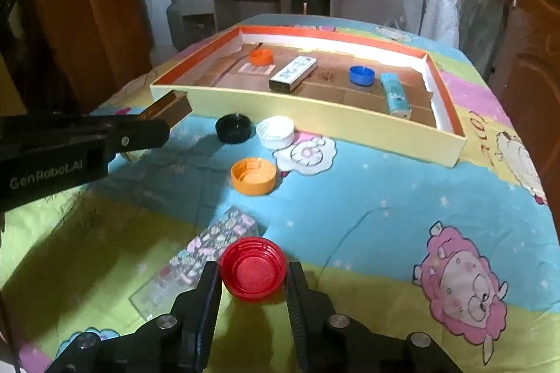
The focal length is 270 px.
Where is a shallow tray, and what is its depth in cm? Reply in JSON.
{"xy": [304, 105], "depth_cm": 20.4}
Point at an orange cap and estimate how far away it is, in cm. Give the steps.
Position in the image: (253, 175)
Edges: (230, 177), (276, 177)
Size in the image = 276 - 230 = 46 px
Physical size ~ 3.1 cm
Depth = focal length * physical size / size in the image = 270 * 3.1 / 46 = 18.2 cm
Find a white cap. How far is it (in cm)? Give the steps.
Position in the image: (276, 131)
Edges: (258, 136), (294, 128)
Size in the image = sqrt((294 - 258)**2 + (136 - 128)**2) = 37 px
Physical size ~ 3.0 cm
Depth = focal length * physical size / size in the image = 270 * 3.0 / 37 = 21.9 cm
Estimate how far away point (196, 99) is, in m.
0.241
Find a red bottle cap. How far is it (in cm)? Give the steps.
Position in the image: (253, 269)
Edges: (248, 236), (259, 302)
Size in the image = sqrt((259 - 248)**2 + (302 - 236)**2) = 67 px
Physical size ~ 3.1 cm
Depth = focal length * physical size / size in the image = 270 * 3.1 / 67 = 12.5 cm
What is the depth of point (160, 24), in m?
2.318
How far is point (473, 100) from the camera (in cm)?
27.0
